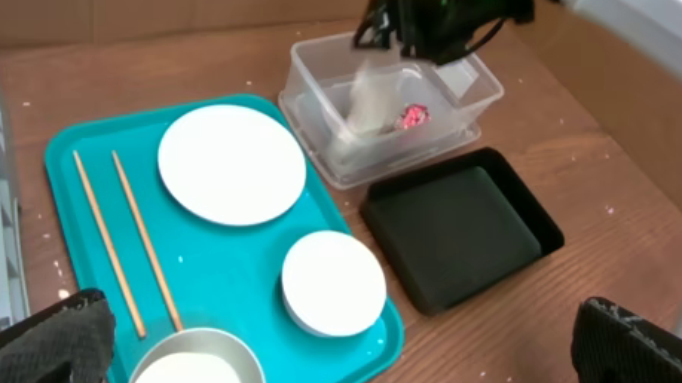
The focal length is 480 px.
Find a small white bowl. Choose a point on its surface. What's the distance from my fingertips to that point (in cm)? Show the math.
Where the fingertips would meet: pixel (340, 315), depth ~ 9.5 cm
Small white bowl: pixel (332, 275), depth ~ 55.2 cm
Forward = object depth - fingertip depth = 55.2 - 9.5 = 45.7 cm
Right of the fingertips ~ -1.4 cm
Down from the fingertips ~ 11.5 cm
Total distance = sqrt(forward**2 + right**2 + down**2) = sqrt(45.7**2 + (-1.4)**2 + 11.5**2) = 47.1 cm
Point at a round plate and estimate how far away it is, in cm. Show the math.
Pixel: (232, 167)
Opposite edges: (159, 165), (305, 165)
Apparent size = 305 - 159 = 146 px
Actual size ~ 18.4 cm
Depth = focal length * actual size / apparent size = 480 * 18.4 / 146 = 60.5 cm
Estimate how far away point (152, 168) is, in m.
0.592
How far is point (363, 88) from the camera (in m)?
0.791
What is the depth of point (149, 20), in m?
0.711
